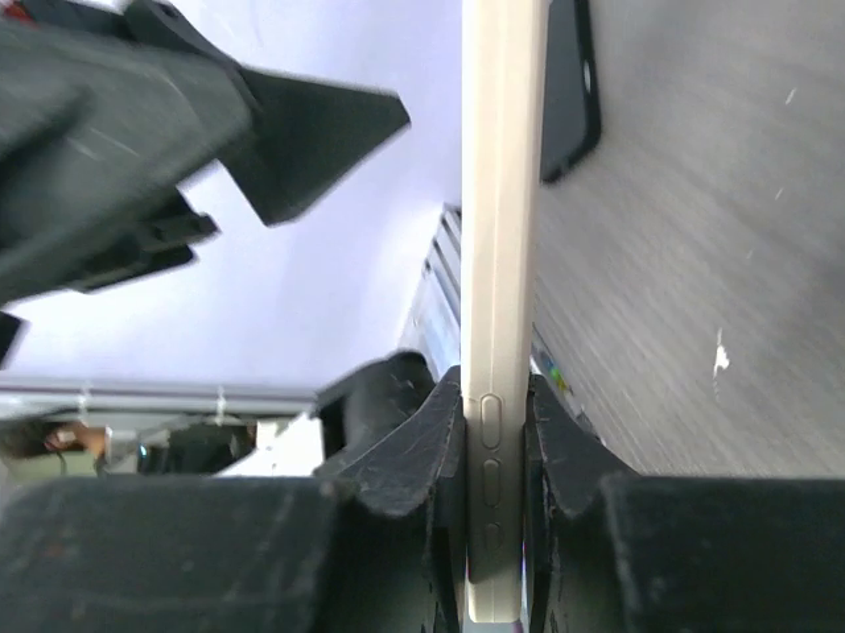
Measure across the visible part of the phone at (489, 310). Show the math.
Real span ~ 1.2 cm
Endpoints: (461, 310), (530, 311)
Span in pixels = sqrt((530 - 461)**2 + (311 - 310)**2) = 69 px
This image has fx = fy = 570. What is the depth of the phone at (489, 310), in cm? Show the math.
Distance from the camera = focal length * real span / span in pixels = 570 * 1.2 / 69 = 9.9 cm
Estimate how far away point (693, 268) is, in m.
0.307
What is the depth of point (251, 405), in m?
0.681
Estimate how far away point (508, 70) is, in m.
0.084
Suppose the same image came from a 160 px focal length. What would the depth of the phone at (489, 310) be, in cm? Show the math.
Distance from the camera = focal length * real span / span in pixels = 160 * 1.2 / 69 = 2.8 cm
